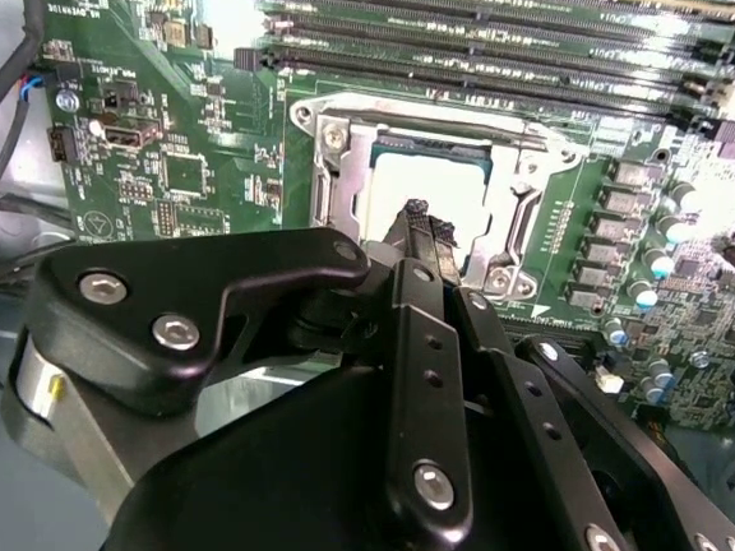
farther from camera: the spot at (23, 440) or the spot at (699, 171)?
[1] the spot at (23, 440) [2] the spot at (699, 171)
2
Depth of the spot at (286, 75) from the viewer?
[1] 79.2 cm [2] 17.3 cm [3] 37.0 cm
2
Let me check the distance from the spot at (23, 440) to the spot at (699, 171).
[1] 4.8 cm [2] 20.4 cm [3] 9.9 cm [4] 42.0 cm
2
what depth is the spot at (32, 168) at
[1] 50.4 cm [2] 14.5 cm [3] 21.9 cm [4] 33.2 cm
3
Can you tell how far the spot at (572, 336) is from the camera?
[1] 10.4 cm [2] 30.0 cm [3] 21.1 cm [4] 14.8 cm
3
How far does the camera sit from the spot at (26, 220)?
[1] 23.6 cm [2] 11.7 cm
1
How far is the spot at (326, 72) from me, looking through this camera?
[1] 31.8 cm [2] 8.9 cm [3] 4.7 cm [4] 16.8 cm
4
